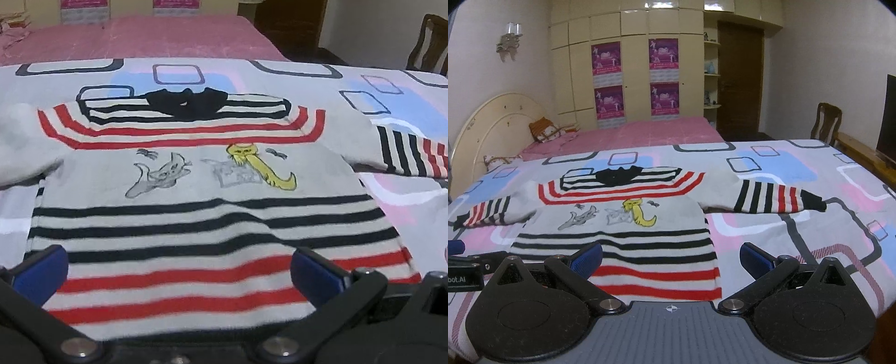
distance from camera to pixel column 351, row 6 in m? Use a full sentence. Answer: The camera sees pixel column 351, row 6 at a depth of 3.158 meters.
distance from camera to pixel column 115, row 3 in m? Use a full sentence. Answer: The camera sees pixel column 115, row 3 at a depth of 2.412 meters.
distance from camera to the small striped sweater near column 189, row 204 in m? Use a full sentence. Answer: The camera sees the small striped sweater near column 189, row 204 at a depth of 0.406 meters.
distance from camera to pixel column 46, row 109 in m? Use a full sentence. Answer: The camera sees pixel column 46, row 109 at a depth of 0.529 meters.
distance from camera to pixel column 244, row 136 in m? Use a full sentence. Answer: The camera sees pixel column 244, row 136 at a depth of 0.547 meters.
